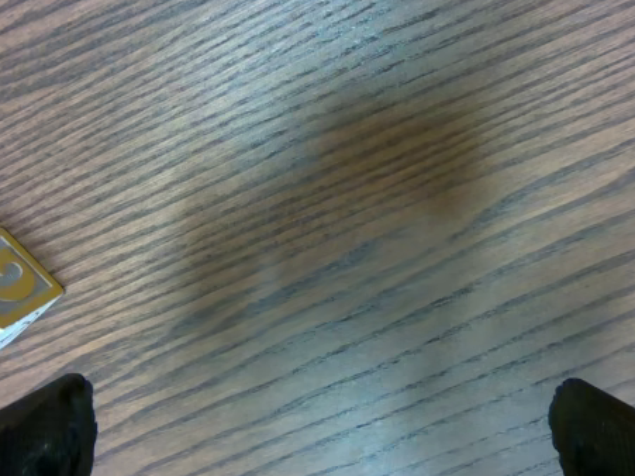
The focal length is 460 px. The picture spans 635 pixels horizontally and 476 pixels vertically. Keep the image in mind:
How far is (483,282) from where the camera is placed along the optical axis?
14.1 centimetres

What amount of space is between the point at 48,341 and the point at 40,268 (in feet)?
0.092

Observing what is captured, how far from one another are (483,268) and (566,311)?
1.20 inches

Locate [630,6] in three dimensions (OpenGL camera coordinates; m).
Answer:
(0.084, 0.062, -0.118)

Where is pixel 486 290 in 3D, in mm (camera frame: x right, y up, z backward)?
(53, -17, -142)

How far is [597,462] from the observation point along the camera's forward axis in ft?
0.260

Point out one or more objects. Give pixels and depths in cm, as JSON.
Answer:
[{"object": "table", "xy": [452, 149], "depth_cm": 13.2}]

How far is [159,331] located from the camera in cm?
15.6

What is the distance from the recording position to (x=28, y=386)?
0.167 metres

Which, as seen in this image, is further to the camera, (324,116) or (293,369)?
(293,369)

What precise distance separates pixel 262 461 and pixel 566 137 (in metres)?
0.148

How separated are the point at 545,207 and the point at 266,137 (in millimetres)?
86

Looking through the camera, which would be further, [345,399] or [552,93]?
[345,399]

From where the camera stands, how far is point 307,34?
0.128 m

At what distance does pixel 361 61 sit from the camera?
128mm

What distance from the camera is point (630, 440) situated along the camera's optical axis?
0.229ft

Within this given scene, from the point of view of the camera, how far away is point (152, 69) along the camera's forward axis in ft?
0.440

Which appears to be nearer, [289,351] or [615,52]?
[615,52]
